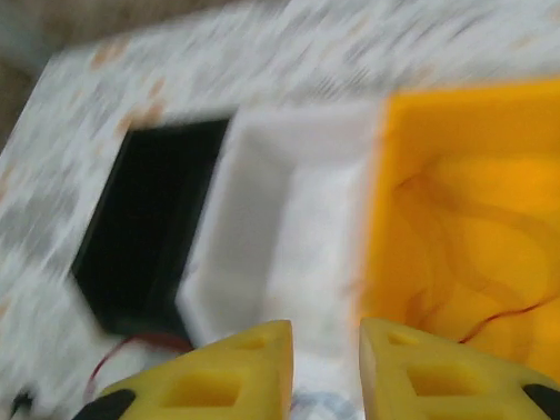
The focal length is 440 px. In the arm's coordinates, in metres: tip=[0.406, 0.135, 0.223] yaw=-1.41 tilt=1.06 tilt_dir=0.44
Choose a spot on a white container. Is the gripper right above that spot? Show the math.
White container: pixel (277, 255)
Going straight down, the gripper lands at: (476, 399)
Offset right in the image ≈ -0.135 m
Offset up in the image ≈ 0.111 m
Image right, in the arm's axes = (cos(yaw), sin(yaw)) = (cos(-1.41), sin(-1.41)) = (0.160, -0.987)
Image up, in the arm's axes = (-sin(yaw), cos(yaw)) = (0.987, 0.160)
Move = offset right × image right + offset up × image up = -0.135 × (0.160, -0.987) + 0.111 × (0.987, 0.160) = (0.088, 0.151) m
Target = tip + move = (0.406, 0.135) + (0.088, 0.151) = (0.494, 0.286) m
Length of the move = √(0.088² + 0.151²) = 0.175 m
Lined up (within 0.02 m)? 0.175 ≥ 0.02, so no
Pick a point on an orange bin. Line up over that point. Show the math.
Orange bin: pixel (499, 255)
Going straight down, the gripper lands at: (476, 399)
Offset right in the image ≈ 0.030 m
Offset up in the image ≈ 0.081 m
Image right, in the arm's axes = (cos(yaw), sin(yaw)) = (cos(-1.41), sin(-1.41)) = (0.160, -0.987)
Image up, in the arm's axes = (-sin(yaw), cos(yaw)) = (0.987, 0.160)
Move = offset right × image right + offset up × image up = 0.030 × (0.160, -0.987) + 0.081 × (0.987, 0.160) = (0.085, -0.017) m
Target = tip + move = (0.406, 0.135) + (0.085, -0.017) = (0.491, 0.118) m
Length of the move = √(0.085² + (-0.017)²) = 0.087 m
Already lined up (within 0.02 m)? 0.087 ≥ 0.02, so no
